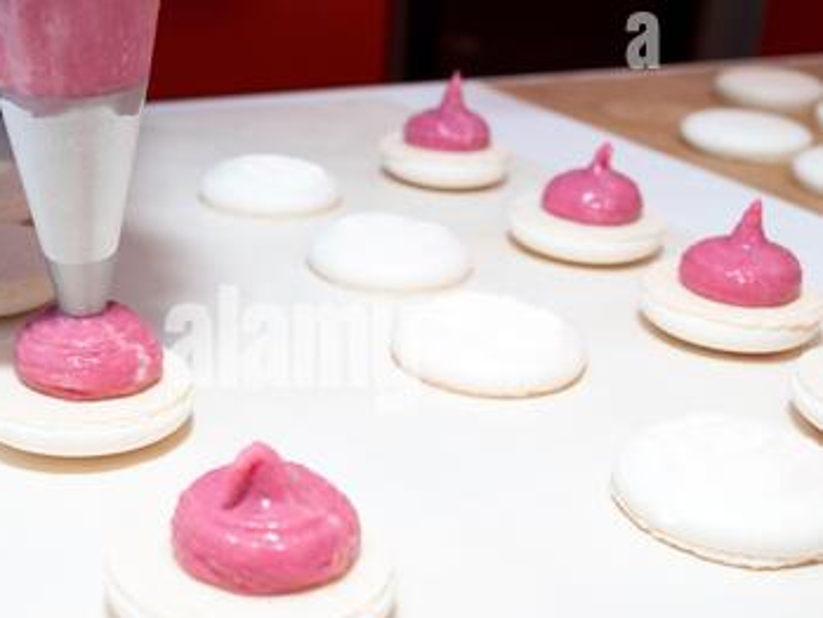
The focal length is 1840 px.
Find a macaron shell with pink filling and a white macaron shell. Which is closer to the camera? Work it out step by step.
Macaron shell with pink filling: pixel (234, 614), depth ≈ 29.3 cm
White macaron shell: pixel (486, 345), depth ≈ 38.5 cm
Compare the depths: 29.3 < 38.5
Closer to the camera: macaron shell with pink filling
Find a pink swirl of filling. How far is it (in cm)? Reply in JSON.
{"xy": [265, 527], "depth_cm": 29.8}
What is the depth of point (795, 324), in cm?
40.1
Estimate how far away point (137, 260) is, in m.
0.45
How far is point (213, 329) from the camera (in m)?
0.41
